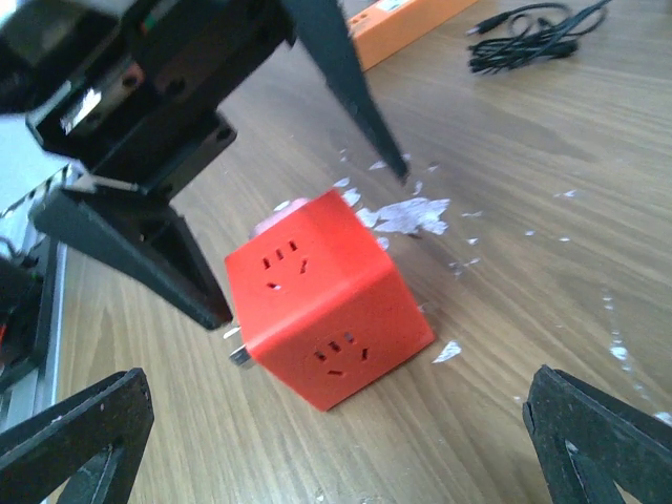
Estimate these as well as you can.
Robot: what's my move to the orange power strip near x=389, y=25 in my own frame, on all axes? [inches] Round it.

2in right; 4in up; 13in forward

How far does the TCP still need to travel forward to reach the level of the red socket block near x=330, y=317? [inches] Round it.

2in

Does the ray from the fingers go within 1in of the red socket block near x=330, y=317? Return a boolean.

true

